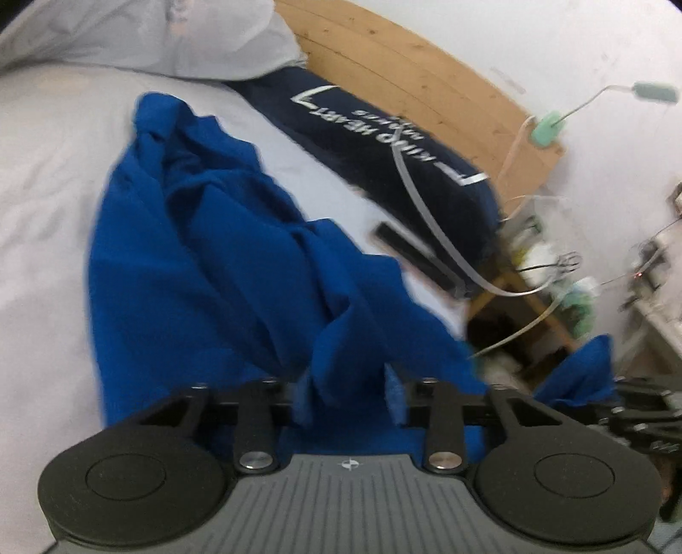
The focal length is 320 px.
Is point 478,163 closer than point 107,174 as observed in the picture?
No

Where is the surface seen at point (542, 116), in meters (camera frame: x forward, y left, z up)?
(0.694, -0.547, 0.498)

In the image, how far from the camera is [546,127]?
0.656 m

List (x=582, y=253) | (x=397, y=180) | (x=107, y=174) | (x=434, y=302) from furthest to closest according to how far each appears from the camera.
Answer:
(x=582, y=253), (x=397, y=180), (x=434, y=302), (x=107, y=174)

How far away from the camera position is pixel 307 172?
45.6cm

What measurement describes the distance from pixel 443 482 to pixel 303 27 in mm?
1148

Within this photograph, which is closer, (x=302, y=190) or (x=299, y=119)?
(x=302, y=190)

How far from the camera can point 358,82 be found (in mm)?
790

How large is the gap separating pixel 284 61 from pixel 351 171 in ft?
1.353

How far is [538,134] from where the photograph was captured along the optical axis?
0.674 metres

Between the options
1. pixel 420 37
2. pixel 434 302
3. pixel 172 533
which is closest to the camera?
pixel 172 533

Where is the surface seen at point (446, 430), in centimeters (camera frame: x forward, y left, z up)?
(7.0, -2.3, -3.5)

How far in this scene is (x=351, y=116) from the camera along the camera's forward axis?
58.7 cm

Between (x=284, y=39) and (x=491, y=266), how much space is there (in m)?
0.759

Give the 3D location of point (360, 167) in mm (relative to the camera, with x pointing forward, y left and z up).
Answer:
(534, -14, 214)

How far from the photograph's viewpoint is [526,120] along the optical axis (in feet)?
2.234

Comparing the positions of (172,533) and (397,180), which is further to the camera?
(397,180)

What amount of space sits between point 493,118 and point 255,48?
639mm

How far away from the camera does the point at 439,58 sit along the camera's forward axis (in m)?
0.695

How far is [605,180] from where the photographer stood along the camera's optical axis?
681 mm

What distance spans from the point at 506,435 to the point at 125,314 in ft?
0.504

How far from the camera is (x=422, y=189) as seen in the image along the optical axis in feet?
1.658

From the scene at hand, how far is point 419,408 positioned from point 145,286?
12.8 cm
